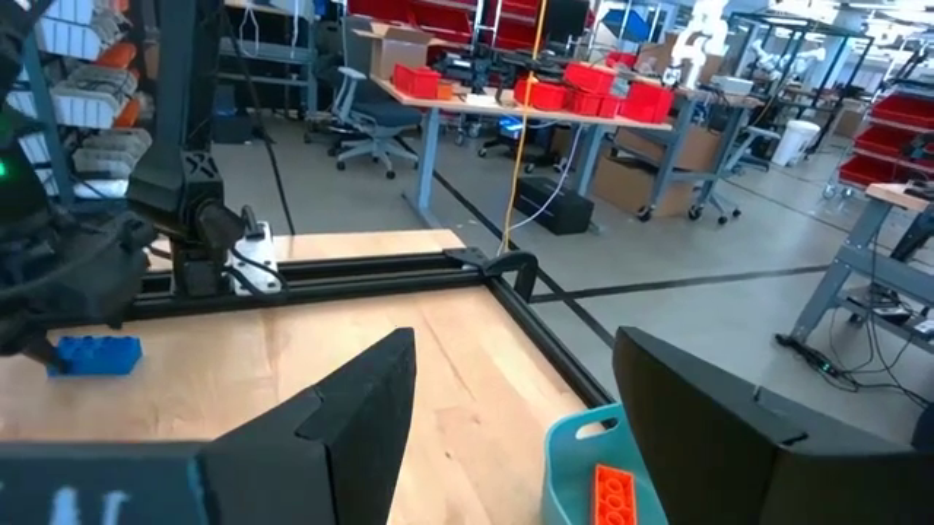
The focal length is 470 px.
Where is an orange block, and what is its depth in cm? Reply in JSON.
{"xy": [615, 481], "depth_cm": 38.4}
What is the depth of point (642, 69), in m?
3.602
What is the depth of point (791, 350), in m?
2.263
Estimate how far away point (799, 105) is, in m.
4.825
